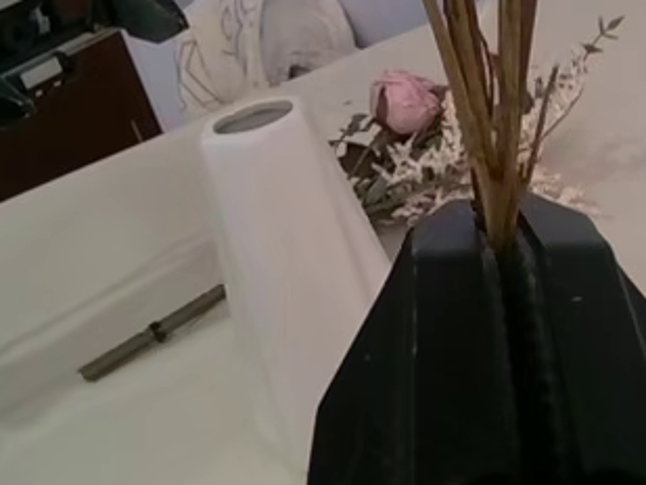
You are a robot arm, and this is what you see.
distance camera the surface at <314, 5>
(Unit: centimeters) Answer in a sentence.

The distance from the camera to the surface at <314, 5> is 129.8cm.

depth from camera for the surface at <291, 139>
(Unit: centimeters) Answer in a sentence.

The surface at <291, 139> is at a depth of 29.4cm.

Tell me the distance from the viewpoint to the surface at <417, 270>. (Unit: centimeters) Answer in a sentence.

From the viewpoint of this photo, the surface at <417, 270> is 7.7cm away.

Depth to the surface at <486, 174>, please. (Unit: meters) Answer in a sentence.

The distance between the lens and the surface at <486, 174> is 0.085m.

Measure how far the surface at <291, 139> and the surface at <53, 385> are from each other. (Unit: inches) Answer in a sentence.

distance from the surface at <291, 139> to the surface at <53, 385> is roughly 9.6in

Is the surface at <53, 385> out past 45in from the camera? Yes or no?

No.

